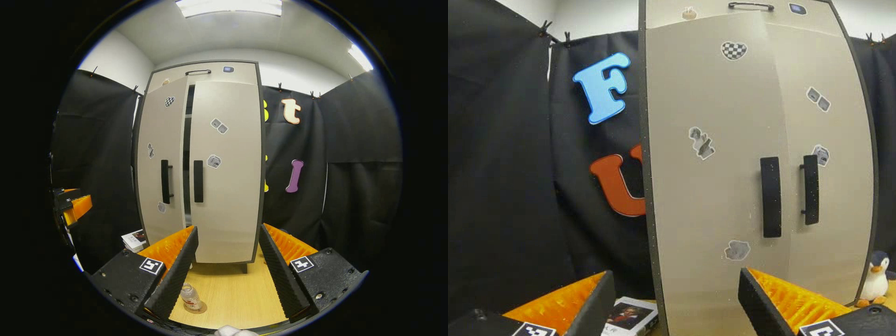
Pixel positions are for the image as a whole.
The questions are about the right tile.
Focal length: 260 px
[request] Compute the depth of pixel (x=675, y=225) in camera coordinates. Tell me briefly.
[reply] Roughly 17.8 inches.
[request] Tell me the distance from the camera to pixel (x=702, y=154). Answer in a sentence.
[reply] It's roughly 16.5 inches from the lens.
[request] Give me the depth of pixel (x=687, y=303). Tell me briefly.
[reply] Looks like 17.9 inches.
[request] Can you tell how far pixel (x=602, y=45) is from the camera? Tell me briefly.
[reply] Roughly 43.5 inches.
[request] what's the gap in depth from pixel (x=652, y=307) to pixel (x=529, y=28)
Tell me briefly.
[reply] Something like 5.3 inches.
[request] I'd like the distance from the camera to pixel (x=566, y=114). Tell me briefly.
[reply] Depth: 43.0 inches.
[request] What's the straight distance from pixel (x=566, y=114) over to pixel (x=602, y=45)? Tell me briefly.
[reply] Just about 16.9 inches.
